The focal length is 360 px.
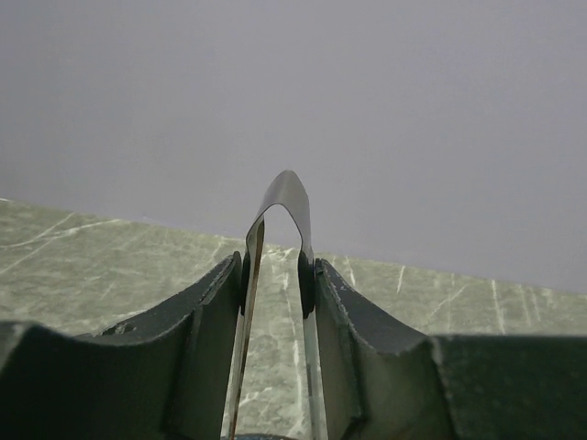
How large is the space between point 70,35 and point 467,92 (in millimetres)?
463

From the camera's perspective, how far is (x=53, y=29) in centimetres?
40.4

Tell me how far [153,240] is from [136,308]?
4.82 inches

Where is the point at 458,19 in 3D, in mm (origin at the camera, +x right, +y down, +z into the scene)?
(174, -213, 373)

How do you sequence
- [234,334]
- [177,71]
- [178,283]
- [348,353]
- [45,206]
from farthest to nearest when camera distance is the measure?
[45,206], [178,283], [177,71], [234,334], [348,353]

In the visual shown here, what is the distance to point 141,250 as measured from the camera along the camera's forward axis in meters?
0.495

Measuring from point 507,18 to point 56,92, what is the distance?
527mm

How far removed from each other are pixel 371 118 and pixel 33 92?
42.4 cm

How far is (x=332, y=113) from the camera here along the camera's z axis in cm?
44.0

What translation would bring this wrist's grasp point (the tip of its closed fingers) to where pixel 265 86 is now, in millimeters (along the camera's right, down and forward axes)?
(-26, -179, 278)

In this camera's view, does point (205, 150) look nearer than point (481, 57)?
No

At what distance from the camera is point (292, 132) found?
45.7 cm

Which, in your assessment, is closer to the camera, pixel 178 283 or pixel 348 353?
pixel 348 353

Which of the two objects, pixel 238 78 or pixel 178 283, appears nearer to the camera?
pixel 238 78

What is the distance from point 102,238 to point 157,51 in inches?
10.32

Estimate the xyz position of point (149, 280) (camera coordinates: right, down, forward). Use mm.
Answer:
(-181, 74, 455)

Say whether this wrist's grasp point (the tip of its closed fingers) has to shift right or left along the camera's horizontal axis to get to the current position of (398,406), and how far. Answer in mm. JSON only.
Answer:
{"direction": "right", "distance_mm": 19}

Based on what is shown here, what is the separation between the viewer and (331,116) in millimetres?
442

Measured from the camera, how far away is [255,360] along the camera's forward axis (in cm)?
39.1

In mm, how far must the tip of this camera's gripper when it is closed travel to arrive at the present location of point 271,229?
391

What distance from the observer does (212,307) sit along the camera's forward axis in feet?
0.307

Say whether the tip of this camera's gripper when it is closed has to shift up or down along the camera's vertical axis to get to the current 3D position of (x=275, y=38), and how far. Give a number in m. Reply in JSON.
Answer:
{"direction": "up", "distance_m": 0.221}

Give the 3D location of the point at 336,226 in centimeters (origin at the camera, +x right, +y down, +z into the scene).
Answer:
(6.5, 0.7, 53.4)

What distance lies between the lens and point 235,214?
53.1 cm

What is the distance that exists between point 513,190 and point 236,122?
0.381m

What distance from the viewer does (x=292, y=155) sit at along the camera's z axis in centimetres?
47.4

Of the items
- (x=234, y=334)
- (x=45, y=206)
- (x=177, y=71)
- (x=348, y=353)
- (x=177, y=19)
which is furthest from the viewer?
(x=45, y=206)
